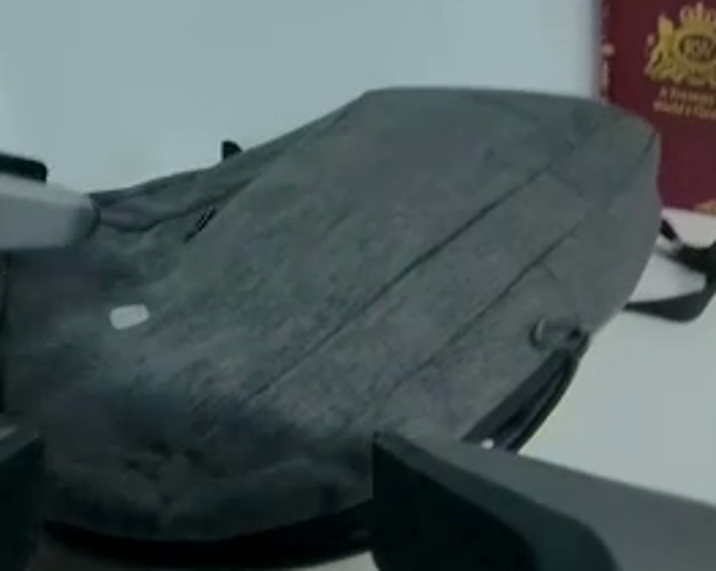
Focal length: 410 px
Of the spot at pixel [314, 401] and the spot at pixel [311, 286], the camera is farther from the spot at pixel [311, 286].
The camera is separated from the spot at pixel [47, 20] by 50.1 cm.
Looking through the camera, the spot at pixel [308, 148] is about 32.1 cm away.
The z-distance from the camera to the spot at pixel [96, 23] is 48.7 cm.
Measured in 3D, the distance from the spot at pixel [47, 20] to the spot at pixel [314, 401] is 81.8 cm.
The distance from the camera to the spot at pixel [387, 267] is 18.9 cm.
